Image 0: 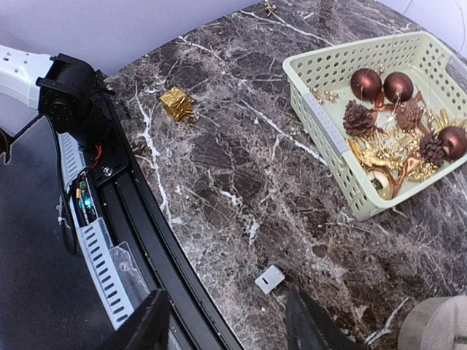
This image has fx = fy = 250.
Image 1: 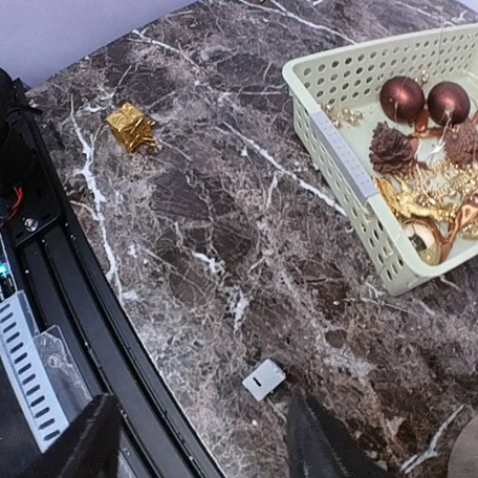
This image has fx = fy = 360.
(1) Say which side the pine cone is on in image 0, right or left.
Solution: right
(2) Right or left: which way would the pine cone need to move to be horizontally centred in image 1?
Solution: left
